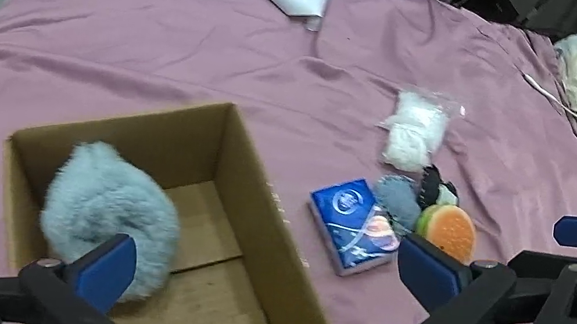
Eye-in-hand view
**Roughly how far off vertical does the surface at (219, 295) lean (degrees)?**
88°

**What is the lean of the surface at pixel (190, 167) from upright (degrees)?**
3°

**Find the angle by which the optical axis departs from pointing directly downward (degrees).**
40°

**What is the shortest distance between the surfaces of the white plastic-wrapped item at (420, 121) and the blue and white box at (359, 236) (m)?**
0.051 m

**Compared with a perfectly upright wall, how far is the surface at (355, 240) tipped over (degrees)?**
80°

